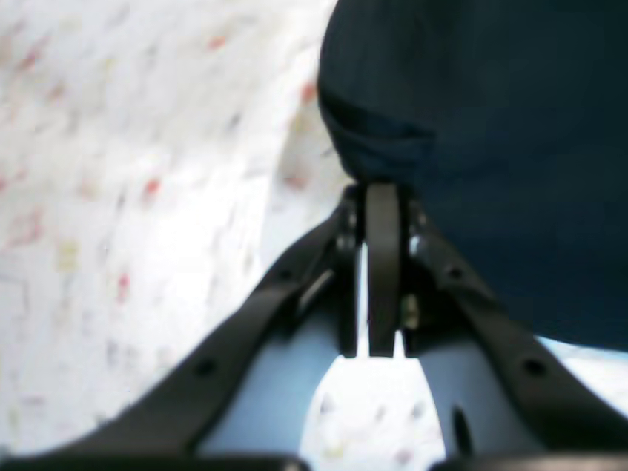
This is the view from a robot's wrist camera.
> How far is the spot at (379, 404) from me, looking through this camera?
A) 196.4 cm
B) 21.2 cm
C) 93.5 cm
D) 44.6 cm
B)
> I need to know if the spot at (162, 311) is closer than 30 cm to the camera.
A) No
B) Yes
B)
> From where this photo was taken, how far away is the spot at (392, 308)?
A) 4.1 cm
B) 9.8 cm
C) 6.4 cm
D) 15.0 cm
B)
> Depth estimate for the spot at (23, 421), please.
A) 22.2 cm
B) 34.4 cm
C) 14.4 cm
A)
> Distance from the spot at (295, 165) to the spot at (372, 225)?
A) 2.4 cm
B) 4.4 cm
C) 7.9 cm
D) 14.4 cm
D)
